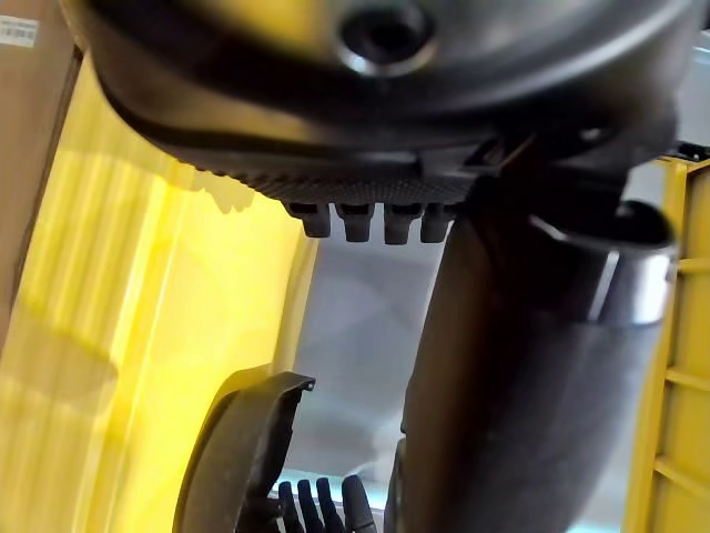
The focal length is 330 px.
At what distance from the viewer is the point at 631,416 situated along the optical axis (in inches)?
2.10

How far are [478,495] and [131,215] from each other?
15.2 cm

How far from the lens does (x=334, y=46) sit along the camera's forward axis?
4.1 centimetres

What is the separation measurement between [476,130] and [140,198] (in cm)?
13.9

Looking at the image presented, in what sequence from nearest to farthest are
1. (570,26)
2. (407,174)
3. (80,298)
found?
1. (570,26)
2. (407,174)
3. (80,298)

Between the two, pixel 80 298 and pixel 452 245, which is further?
pixel 80 298

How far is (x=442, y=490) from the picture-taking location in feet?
0.21

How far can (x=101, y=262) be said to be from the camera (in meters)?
0.13

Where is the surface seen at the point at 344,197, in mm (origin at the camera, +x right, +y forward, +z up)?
(-6, 76, 20)

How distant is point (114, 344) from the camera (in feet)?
0.44

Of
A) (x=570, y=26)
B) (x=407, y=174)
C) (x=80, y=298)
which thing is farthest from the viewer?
(x=80, y=298)

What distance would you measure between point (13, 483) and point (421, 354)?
18.0cm

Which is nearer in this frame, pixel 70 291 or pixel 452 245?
pixel 452 245

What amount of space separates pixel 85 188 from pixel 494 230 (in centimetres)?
16.0

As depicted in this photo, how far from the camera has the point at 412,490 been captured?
74 millimetres

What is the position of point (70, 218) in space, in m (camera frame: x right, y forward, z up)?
(-0.122, 0.134, 0.027)

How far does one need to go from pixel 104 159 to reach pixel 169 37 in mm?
126

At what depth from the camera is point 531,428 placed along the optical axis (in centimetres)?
5.3

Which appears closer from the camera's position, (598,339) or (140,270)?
(598,339)

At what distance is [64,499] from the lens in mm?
131

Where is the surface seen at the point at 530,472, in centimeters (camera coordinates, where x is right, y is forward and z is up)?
(2.7, 5.6, -3.1)

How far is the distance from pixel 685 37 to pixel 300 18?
4.6cm

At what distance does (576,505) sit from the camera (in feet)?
0.19
